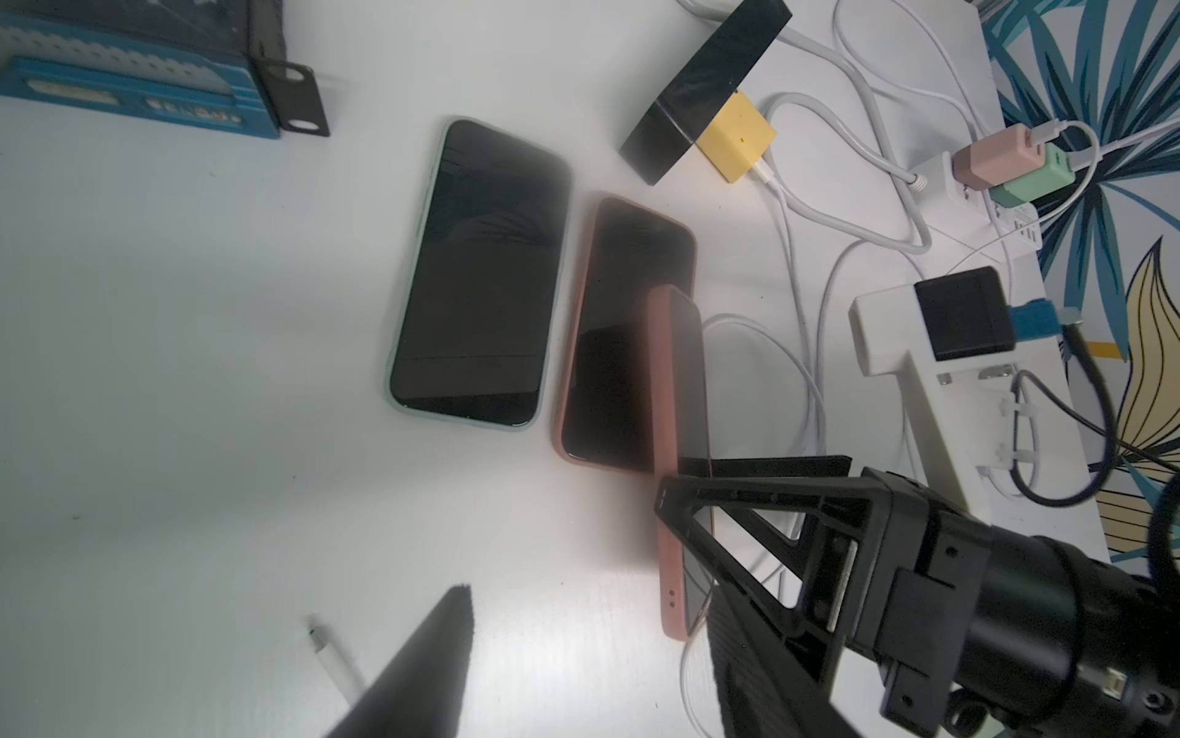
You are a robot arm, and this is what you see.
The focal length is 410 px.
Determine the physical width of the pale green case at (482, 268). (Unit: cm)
7.0 cm or so.
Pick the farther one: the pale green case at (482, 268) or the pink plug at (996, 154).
The pink plug is deeper.
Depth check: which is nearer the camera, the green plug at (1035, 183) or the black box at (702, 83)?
The nearer one is the black box.
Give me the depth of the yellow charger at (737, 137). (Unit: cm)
Somewhere near 27.4 cm.
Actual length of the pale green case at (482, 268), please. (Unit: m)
It's about 0.145 m long.
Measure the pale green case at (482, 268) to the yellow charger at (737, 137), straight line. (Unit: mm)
About 191 mm, straight-line.
